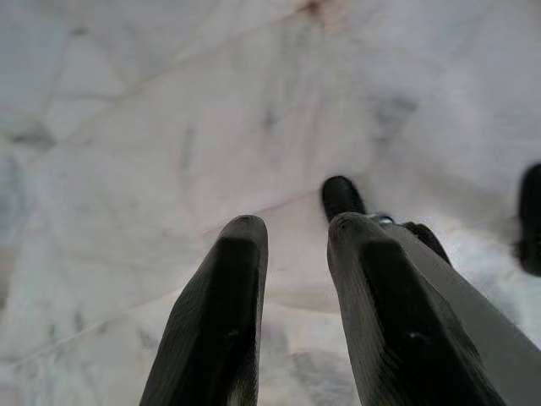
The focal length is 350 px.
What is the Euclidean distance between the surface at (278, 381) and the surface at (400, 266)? About 75.4 cm.
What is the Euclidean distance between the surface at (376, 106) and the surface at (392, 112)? About 3.2 cm.
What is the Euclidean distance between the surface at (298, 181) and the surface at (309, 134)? About 9.3 cm.
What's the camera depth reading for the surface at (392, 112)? About 63.3 cm.
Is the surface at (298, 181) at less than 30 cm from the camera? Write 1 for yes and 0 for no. 0
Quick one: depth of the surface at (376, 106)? About 63.6 cm.
